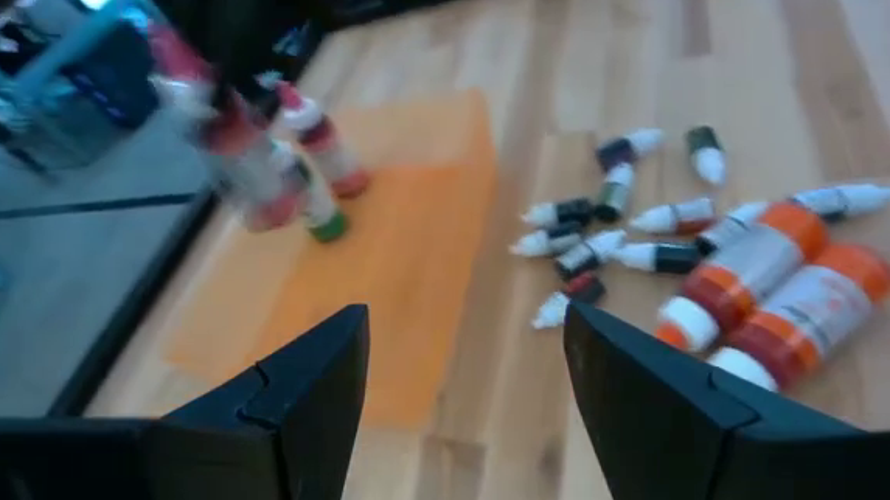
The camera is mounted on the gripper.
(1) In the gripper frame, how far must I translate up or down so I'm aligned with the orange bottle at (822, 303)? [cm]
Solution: Down 5 cm.
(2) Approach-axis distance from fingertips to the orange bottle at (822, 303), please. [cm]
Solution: 11 cm.
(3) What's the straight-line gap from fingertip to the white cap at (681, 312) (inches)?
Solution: 8 in.
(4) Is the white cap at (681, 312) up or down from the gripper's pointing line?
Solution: Down.
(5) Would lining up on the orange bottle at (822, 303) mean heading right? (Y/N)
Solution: Y.
